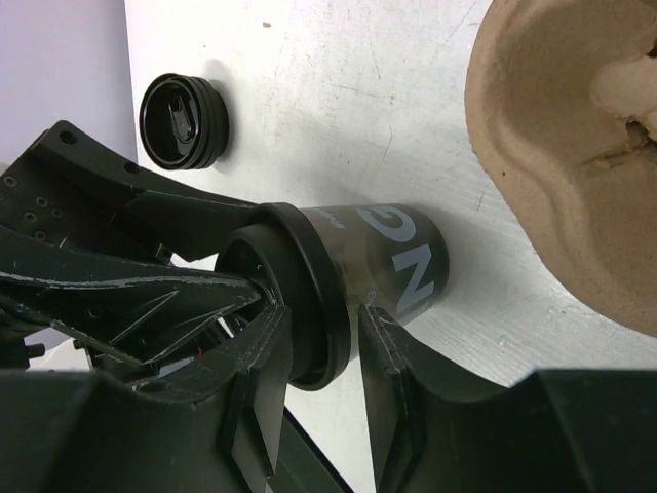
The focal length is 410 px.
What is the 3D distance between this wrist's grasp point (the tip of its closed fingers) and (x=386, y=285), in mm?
42

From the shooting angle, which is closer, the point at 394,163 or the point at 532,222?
the point at 532,222

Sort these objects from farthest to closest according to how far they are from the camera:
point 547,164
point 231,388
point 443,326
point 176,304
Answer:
point 443,326, point 176,304, point 547,164, point 231,388

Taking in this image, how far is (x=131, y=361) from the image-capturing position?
0.651 feet

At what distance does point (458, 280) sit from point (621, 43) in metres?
0.131

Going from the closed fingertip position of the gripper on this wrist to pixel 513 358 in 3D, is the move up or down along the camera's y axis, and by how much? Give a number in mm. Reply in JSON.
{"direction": "down", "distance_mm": 39}

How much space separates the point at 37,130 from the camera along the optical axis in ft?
1.972

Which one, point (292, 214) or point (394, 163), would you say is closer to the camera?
point (292, 214)

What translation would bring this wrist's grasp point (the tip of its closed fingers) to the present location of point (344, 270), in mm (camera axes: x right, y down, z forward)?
(10, -8, 14)

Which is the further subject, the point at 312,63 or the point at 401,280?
the point at 312,63

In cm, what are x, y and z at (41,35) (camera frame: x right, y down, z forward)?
(-39.9, -29.4, 56.0)

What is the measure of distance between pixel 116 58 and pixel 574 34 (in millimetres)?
689

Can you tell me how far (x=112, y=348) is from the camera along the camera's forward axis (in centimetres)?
19.2

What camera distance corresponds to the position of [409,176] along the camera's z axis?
0.233 metres

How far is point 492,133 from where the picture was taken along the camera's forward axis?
119mm

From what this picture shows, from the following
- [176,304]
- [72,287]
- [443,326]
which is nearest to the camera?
[72,287]

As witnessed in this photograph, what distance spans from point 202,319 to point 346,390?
0.562 ft

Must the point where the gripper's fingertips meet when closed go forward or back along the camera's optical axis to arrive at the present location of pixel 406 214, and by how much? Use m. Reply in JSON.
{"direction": "forward", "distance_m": 0.065}

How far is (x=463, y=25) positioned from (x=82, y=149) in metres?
0.195

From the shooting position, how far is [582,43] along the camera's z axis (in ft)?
0.382

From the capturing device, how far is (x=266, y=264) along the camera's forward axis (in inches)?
6.14

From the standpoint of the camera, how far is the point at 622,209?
112mm

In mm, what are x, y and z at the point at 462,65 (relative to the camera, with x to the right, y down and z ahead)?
(66, -87, 195)

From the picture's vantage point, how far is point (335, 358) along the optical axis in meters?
0.159

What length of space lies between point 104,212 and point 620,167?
0.228 m

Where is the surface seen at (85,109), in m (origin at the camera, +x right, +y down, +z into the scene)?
(-0.378, -0.213, 0.628)

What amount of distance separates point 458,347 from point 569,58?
0.158 metres
